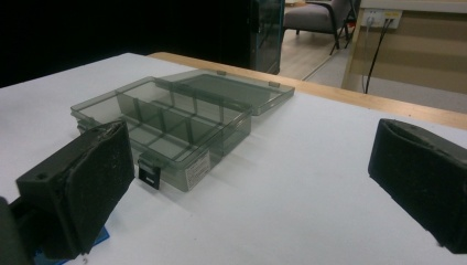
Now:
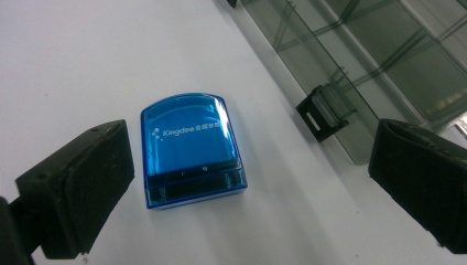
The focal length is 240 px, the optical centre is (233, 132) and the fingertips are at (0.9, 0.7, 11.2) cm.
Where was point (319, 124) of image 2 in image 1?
[152, 178]
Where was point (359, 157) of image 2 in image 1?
[185, 187]
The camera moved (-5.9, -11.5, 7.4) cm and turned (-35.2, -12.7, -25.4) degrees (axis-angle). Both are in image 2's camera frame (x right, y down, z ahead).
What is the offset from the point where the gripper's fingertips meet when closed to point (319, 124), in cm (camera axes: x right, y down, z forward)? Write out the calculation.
Same point in image 1: (152, 178)
Lens distortion: small
Corrected for the turn = (152, 178) rotated by (35.2, 12.7, 25.4) degrees = (224, -2)
Disparity in y = -2 - 124 = -126 px
Pixels from centre = -2 - 132 = -134 px
Depth = (focal length × move down - pixels from centre × move ahead) / disparity = (240 × (-11.5) - (-134) × 7.4) / (-126) = (-2760 - (-991.6)) / (-126) = -1768.4 / (-126) = 14.0 cm
Right of the camera = (x - centre x) × depth / focal length = (319 - 233) × 14.0 / 240 = 5.0 cm
Down from the camera = (y - centre y) × depth / focal length = (124 - 132) × 14.0 / 240 = -0.5 cm
From the fingertips = (right, down, depth) - fingertips = (5.0, -0.5, 14.0) - (0.9, 0.7, 11.2) = (4.1, -1.2, 2.8) cm
Between the fingers? no
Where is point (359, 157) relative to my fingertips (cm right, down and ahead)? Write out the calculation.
Same point in image 1: (185, 187)
Lens distortion: small
Corrected for the turn = (185, 187) rotated by (35.2, 12.7, 25.4) degrees = (252, 23)
Disparity in y = 23 - 157 = -134 px
Pixels from centre = 23 - 132 = -109 px
Depth = (focal length × move down - pixels from centre × move ahead) / disparity = (240 × (-11.5) - (-109) × 7.4) / (-134) = (-2760 - (-806.6)) / (-134) = -1953.4 / (-134) = 14.6 cm
Right of the camera = (x - centre x) × depth / focal length = (359 - 233) × 14.6 / 240 = 7.7 cm
Down from the camera = (y - centre y) × depth / focal length = (157 - 132) × 14.6 / 240 = 1.5 cm
From the fingertips = (right, down, depth) - fingertips = (7.7, 1.5, 14.6) - (0.9, 0.7, 11.2) = (6.8, 0.8, 3.4) cm
Between the fingers? no
